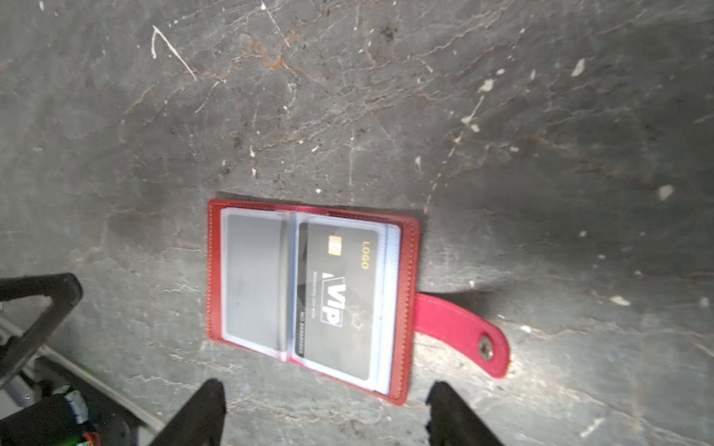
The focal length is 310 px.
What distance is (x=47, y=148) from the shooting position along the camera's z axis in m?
0.33

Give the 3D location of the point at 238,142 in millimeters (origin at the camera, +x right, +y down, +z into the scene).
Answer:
(-90, -57, 225)

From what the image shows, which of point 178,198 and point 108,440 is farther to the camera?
point 108,440

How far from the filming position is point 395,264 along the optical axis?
0.585 feet

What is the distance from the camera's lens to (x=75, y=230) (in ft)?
1.04

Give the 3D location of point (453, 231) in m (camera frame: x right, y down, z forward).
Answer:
(0.052, 0.004, 0.176)

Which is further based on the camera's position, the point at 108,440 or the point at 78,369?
the point at 78,369

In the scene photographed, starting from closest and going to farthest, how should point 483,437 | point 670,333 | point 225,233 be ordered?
point 483,437
point 670,333
point 225,233

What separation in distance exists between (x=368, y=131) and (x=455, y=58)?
0.189ft

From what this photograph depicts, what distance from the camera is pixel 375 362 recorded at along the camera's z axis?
0.19 meters

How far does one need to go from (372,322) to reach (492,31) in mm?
159

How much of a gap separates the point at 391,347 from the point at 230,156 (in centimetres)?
17.0

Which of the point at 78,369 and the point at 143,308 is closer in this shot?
the point at 143,308

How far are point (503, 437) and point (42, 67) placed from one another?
0.54 m

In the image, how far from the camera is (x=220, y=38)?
0.730 feet

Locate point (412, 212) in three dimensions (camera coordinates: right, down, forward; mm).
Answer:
(31, -6, 183)

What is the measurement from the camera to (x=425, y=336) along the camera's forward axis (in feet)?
0.61

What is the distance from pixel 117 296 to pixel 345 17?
12.66 inches

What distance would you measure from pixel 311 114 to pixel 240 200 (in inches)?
3.26

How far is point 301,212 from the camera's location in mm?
204

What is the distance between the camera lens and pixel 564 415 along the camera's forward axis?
16.5 centimetres

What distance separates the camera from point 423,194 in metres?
0.18

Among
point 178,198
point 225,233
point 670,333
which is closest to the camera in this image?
point 670,333
